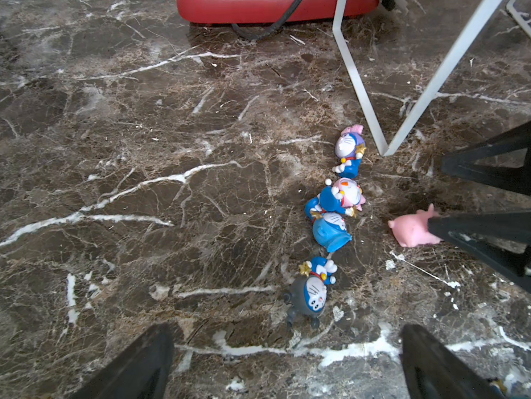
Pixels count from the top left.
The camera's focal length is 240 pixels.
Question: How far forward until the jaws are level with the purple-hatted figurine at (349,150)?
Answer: roughly 17.0 centimetres

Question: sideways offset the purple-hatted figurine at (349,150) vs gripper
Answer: right: 6.3 centimetres

